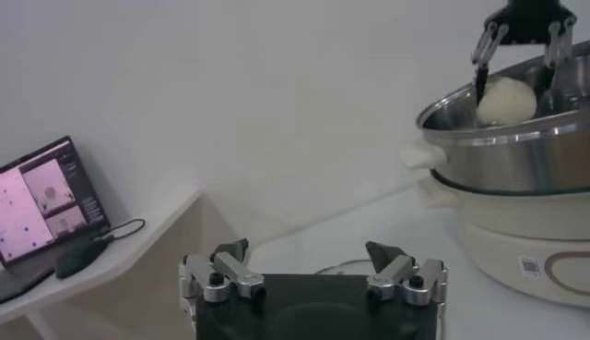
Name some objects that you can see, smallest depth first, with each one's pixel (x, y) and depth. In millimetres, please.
1. black computer mouse: [77, 258]; 541 mm
2. laptop: [49, 203]; 809 mm

